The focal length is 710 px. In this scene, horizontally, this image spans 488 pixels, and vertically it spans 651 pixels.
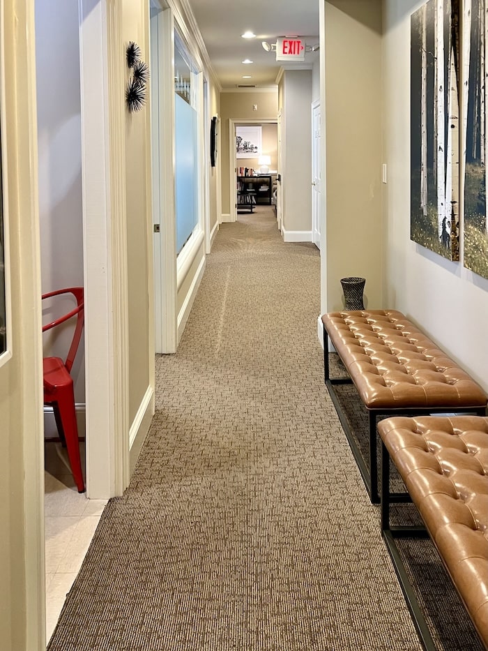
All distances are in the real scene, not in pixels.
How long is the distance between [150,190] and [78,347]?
2.85ft

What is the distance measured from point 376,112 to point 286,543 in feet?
10.4

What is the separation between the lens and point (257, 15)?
708cm

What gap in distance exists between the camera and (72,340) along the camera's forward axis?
3.40m

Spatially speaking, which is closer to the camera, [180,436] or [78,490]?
[78,490]

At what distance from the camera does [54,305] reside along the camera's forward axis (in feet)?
11.4

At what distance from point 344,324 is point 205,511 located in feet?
4.85

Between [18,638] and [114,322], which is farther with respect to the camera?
[114,322]

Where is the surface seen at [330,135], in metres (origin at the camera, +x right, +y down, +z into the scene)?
(0.57, -1.26, 4.70)

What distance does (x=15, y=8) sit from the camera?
1523mm

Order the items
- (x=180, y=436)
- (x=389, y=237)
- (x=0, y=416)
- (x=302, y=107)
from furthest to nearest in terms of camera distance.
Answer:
(x=302, y=107)
(x=389, y=237)
(x=180, y=436)
(x=0, y=416)

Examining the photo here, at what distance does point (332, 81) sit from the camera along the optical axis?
4.64 meters

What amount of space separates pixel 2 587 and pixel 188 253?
5.46 metres

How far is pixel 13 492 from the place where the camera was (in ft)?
5.23

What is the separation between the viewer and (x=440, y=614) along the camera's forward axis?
2014 millimetres

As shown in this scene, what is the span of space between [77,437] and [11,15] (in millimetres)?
1835

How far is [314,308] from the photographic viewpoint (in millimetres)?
6516

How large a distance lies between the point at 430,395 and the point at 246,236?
10124mm

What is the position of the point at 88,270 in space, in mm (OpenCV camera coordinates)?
(-594, -210, 2707)

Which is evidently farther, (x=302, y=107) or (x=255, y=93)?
(x=255, y=93)

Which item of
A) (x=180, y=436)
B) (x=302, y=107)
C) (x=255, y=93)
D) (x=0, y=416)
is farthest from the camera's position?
(x=255, y=93)

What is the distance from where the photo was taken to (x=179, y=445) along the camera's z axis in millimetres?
3354

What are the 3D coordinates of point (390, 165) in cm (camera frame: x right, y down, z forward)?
(92, -101, 446)
